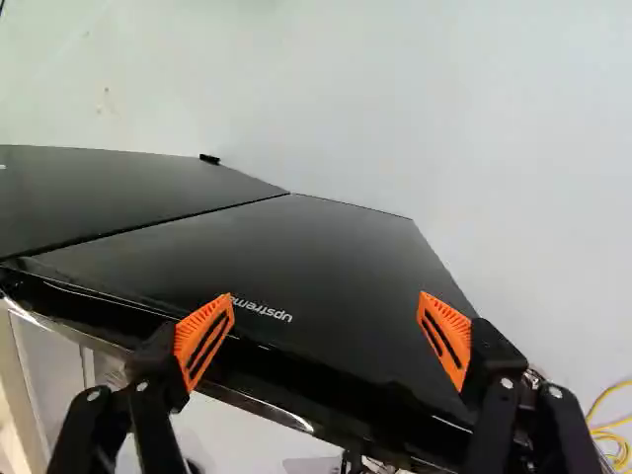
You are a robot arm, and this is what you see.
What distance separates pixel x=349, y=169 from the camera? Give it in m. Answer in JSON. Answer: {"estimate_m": 0.860}
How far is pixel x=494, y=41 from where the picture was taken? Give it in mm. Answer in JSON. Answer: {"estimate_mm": 670}
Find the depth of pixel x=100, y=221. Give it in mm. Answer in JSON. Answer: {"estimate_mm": 302}
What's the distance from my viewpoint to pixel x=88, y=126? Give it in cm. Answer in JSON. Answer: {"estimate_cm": 106.7}
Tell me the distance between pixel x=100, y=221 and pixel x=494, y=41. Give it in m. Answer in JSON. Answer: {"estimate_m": 1.043}
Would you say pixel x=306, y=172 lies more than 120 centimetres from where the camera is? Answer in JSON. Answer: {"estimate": false}
